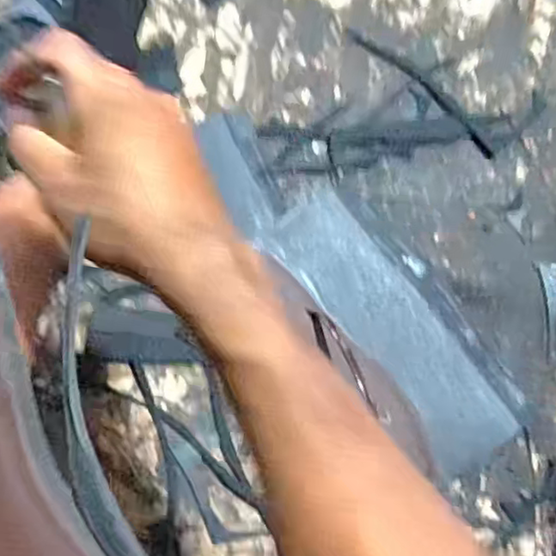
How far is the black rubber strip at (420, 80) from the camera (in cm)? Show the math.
Edge pixels: (349, 28), (494, 155)
Physical size ≈ 18.9 cm
Apparent size = sqrt((494 - 349)^2 + (155 - 28)^2) = 193 px
Focal length ≈ 650 px
Distance = focal length * physical size / apparent size = 650 * 18.9 / 193 = 63.7 cm
